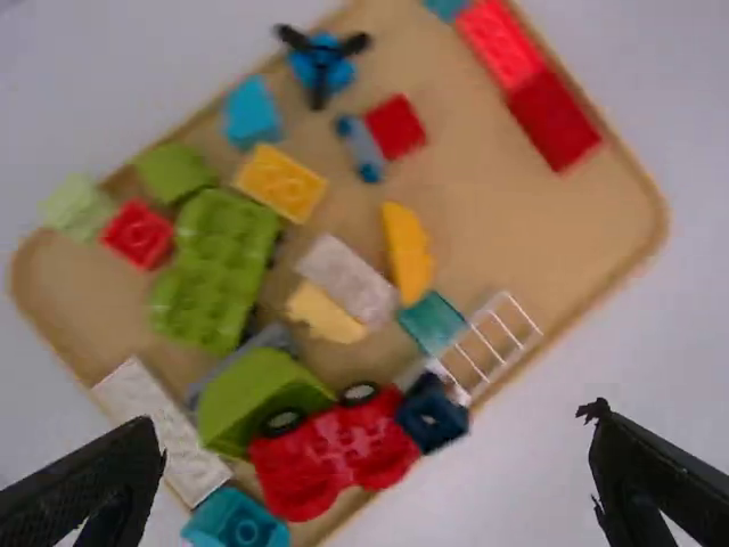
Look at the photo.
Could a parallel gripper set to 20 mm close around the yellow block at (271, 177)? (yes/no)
No
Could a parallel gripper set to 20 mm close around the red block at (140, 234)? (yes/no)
No
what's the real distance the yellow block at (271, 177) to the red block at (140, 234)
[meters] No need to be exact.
0.09 m
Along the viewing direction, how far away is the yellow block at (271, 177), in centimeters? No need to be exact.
27 cm
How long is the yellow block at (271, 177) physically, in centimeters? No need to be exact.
5 cm
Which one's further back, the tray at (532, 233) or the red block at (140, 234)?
The tray
